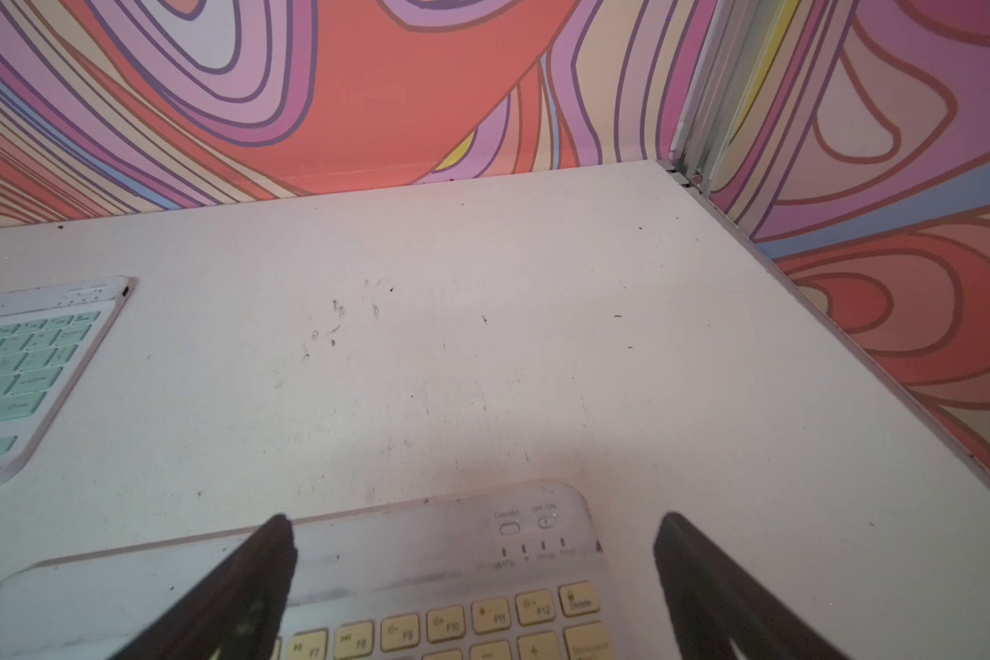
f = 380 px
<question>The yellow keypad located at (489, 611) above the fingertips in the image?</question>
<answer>no</answer>
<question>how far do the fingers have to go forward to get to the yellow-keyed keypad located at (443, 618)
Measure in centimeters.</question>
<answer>1.7</answer>
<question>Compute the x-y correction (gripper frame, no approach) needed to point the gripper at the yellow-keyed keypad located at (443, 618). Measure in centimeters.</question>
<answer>1.2 to the left / 6.8 down</answer>
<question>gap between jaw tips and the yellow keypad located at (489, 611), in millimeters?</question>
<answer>70</answer>
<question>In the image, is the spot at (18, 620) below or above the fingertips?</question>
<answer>below</answer>
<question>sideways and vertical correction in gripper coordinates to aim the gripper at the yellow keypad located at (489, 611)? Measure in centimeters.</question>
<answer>0.5 to the right / 6.7 down</answer>
